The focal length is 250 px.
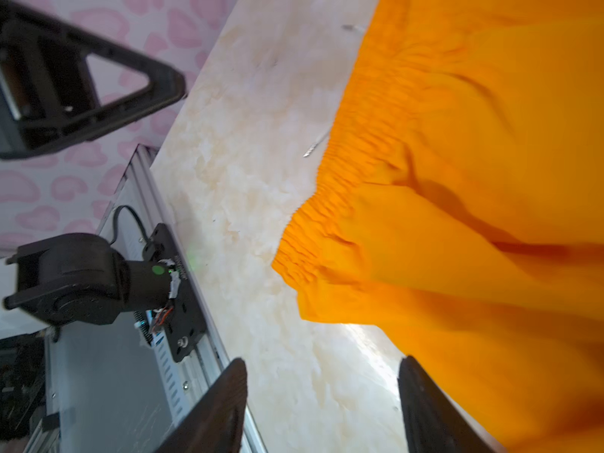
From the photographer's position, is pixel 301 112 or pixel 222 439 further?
pixel 301 112

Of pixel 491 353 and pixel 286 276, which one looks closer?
pixel 491 353

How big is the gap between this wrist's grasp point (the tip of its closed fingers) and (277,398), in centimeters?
19.8

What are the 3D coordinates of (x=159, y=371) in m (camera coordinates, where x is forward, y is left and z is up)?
(0.382, 0.204, -0.196)

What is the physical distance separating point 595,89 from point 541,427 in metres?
0.172

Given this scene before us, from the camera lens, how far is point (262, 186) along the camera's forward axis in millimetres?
314

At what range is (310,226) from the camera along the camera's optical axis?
0.211 metres

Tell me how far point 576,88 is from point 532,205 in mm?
62

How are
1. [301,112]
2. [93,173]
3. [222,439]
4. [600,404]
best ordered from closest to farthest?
[222,439], [600,404], [301,112], [93,173]

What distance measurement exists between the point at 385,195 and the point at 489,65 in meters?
0.100

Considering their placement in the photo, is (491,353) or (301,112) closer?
(491,353)

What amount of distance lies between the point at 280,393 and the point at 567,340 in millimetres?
230

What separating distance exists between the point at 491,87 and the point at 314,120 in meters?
0.168

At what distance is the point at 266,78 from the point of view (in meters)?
0.341

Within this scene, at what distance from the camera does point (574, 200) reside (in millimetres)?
125

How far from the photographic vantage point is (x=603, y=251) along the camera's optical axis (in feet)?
0.406

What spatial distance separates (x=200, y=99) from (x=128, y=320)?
0.374m

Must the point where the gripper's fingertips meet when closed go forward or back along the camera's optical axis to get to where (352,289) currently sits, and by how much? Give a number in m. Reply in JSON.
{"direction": "forward", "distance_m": 0.089}

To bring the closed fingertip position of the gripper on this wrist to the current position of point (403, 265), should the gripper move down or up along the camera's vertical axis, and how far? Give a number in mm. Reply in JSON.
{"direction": "up", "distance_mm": 27}

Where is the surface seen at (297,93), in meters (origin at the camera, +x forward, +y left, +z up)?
(0.302, 0.004, 0.147)

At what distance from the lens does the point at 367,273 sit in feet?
0.573

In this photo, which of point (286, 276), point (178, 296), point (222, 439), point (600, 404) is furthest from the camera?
point (178, 296)

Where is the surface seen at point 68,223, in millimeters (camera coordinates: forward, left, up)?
(582, 496, 7)

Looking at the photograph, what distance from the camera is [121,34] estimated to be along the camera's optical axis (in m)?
0.440

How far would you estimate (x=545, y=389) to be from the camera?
0.423 feet

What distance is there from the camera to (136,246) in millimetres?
491

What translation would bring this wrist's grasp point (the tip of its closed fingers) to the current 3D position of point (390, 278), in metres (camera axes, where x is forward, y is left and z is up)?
(0.069, -0.053, 0.018)
